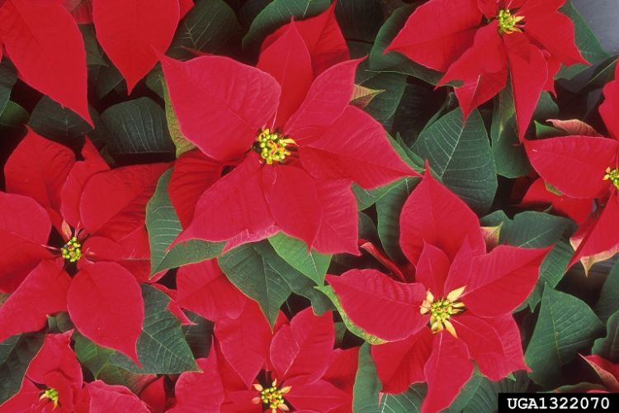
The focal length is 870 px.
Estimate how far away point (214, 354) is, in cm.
100.7
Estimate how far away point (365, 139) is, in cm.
83.4
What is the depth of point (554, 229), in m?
1.00
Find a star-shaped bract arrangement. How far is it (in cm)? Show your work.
Location: (276, 141)
Opposite edges: (219, 240), (337, 30)
Size in pixels = sqrt((337 - 219)^2 + (240 - 30)^2) = 241 px
Real size ≈ 23.0 cm
Distance from the camera = focal length * real size / size in pixels = 870 * 23.0 / 241 = 83.0 cm
